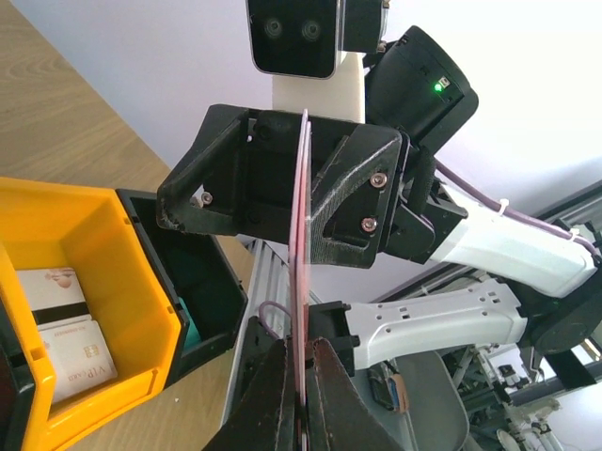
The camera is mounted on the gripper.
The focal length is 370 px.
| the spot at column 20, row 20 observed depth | 0.469 m |
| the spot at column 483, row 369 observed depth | 3.483 m |
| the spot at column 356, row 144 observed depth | 0.153 m |
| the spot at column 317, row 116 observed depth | 0.175 m |
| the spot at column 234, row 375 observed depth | 0.456 m |
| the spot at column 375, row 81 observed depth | 0.237 m |
